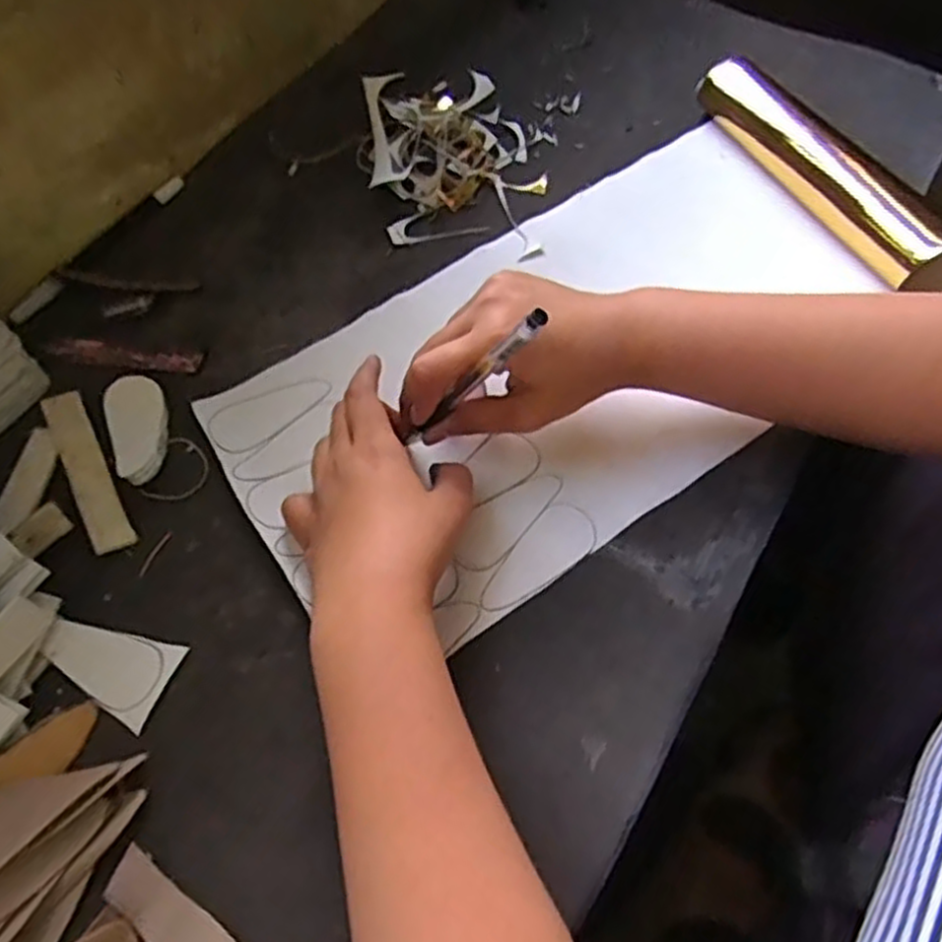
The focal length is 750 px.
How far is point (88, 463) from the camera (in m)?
0.41
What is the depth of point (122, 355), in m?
0.46
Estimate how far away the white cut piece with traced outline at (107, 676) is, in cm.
36.8
